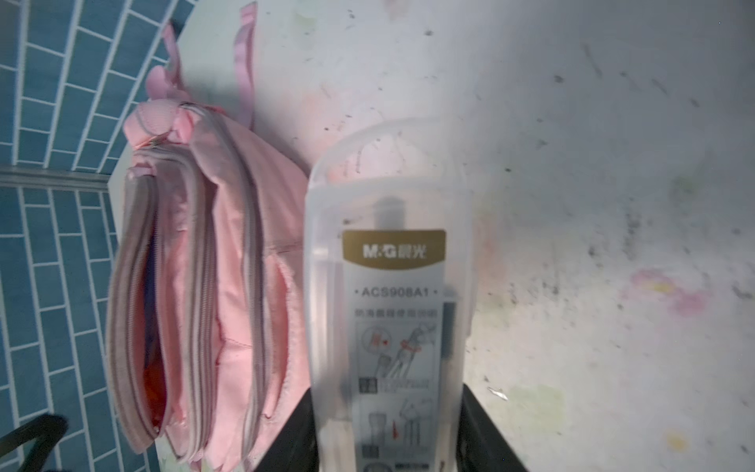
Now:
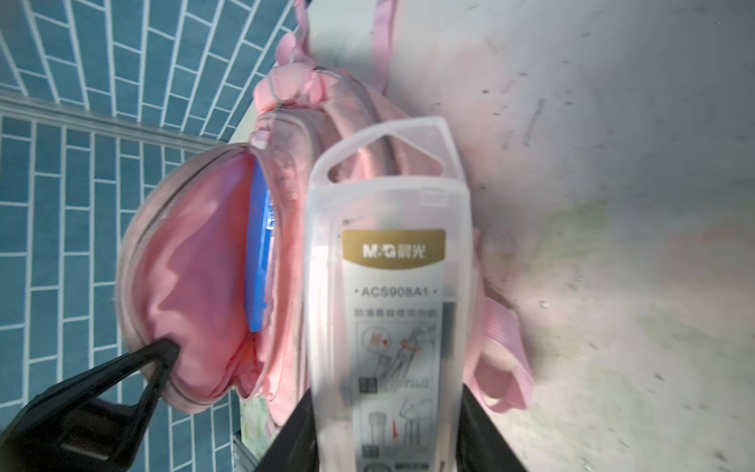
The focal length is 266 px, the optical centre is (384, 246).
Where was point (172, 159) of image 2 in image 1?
[35, 201]
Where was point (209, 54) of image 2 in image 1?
[67, 85]
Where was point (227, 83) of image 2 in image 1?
[97, 113]
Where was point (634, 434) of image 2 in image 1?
hidden
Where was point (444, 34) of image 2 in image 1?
[292, 79]
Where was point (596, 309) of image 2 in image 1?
hidden
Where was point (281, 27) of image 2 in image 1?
[153, 58]
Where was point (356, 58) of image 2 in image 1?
[228, 94]
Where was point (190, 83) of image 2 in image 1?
[48, 115]
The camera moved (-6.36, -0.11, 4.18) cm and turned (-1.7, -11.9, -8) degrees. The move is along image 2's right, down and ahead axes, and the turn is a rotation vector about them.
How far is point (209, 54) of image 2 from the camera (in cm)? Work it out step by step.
In image 1: (67, 85)
Lens distortion: small, but non-square pixels can throw off triangulation
Depth: about 49.0 cm
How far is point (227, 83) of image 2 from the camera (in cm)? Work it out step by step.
In image 1: (97, 113)
Lens distortion: small, but non-square pixels can throw off triangulation
Depth: about 55.9 cm
